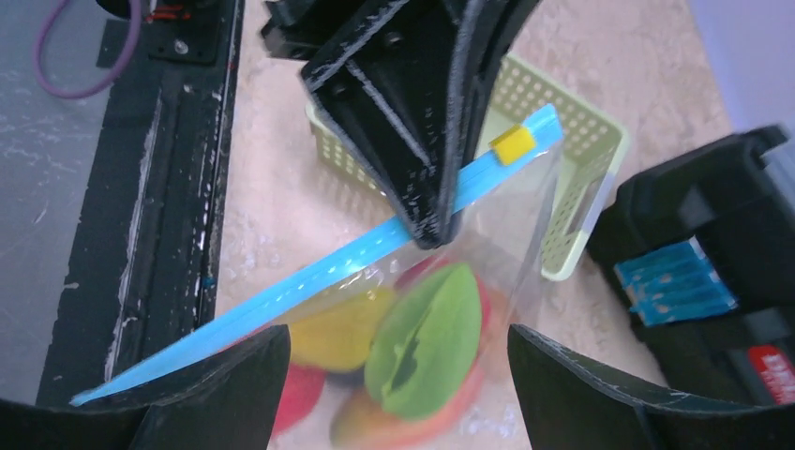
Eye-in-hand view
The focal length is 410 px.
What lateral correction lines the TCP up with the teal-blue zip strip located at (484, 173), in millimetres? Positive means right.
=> 34
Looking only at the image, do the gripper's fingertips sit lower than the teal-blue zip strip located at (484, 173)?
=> yes
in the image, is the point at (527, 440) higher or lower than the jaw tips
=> lower
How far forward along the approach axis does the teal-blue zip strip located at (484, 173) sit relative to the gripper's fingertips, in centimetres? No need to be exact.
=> 5
